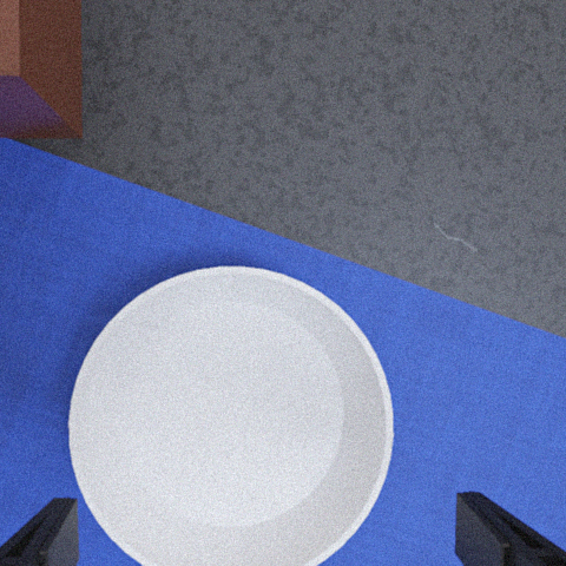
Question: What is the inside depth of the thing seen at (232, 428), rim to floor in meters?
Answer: 0.021

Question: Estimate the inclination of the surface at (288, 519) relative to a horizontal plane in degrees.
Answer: 58

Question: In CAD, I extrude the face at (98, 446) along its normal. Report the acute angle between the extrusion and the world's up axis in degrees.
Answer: 63

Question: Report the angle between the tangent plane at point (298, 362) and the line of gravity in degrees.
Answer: 90

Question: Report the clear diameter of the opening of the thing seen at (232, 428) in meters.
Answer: 0.103

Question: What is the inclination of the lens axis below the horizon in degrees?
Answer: 84

